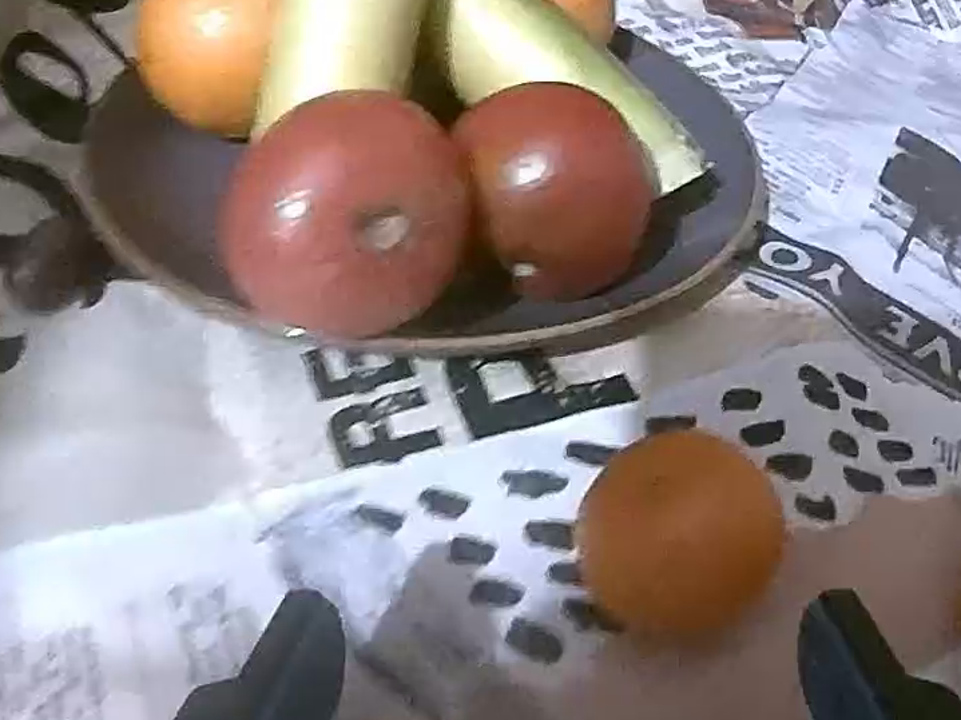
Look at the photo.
Can you estimate how wide the orange seen at column 680, row 528 actually is?
[A] 11 cm
[B] 6 cm
[C] 4 cm
[D] 2 cm
[C]
camera to the small dark red fruit seen at column 562, row 183 distance pls
[A] 26 cm
[B] 16 cm
[B]
I want to know how far the dark plate seen at column 154, row 178 is from the camera.
[A] 19 cm
[B] 9 cm
[A]
How far does the orange seen at column 680, row 528 lie from the point of view of this shot?
[A] 14 cm
[B] 9 cm
[A]
